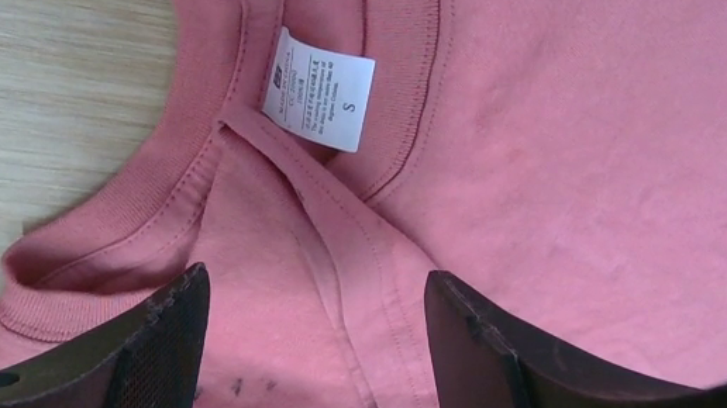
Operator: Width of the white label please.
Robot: Somewhere near 1.1 inches.
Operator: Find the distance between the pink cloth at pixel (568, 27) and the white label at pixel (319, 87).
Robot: I'd say 3.1 inches.
